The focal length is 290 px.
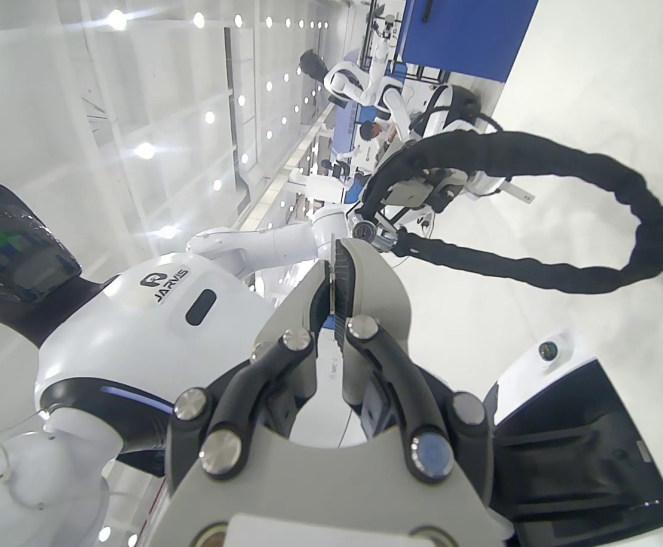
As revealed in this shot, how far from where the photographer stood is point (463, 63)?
3.617ft

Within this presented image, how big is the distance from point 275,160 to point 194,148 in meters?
2.580

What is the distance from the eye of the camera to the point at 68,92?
240.9 centimetres

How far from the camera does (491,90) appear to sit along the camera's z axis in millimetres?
2441

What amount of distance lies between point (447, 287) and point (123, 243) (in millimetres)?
3750

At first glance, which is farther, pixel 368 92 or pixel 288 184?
pixel 288 184

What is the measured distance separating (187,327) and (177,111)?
457.7 centimetres

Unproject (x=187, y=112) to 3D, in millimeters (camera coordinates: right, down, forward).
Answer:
(-2117, -2388, 3947)

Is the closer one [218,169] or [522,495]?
[522,495]

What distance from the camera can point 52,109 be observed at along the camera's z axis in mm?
2325

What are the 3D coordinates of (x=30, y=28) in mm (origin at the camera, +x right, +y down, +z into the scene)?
(-2630, -2132, 1950)

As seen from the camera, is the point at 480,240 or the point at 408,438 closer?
the point at 408,438

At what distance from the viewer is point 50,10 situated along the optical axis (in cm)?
203.9

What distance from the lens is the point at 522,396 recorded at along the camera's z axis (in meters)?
0.745

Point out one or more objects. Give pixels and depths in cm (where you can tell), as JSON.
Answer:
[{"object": "thin metal key", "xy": [331, 273], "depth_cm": 12.0}, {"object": "cable looping away", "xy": [589, 166]}]

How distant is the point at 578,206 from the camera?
0.374m

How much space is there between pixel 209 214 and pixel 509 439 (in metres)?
5.230

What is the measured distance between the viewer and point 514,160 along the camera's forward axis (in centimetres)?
22.7
